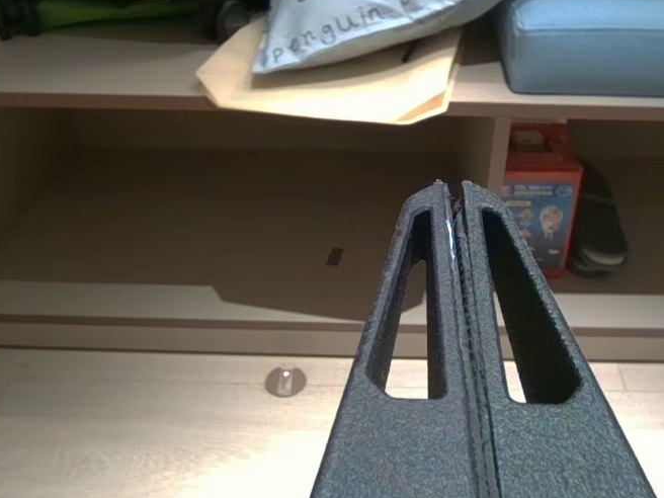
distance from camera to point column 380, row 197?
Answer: 1.22m.
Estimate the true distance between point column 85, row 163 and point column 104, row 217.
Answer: 0.20m.
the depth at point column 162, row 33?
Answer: 0.92m.
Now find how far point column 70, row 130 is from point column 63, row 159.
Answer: 0.06m.
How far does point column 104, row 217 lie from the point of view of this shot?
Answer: 1.22m.
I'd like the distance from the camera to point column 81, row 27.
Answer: 0.95m.
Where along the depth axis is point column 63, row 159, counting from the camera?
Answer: 1.34m.
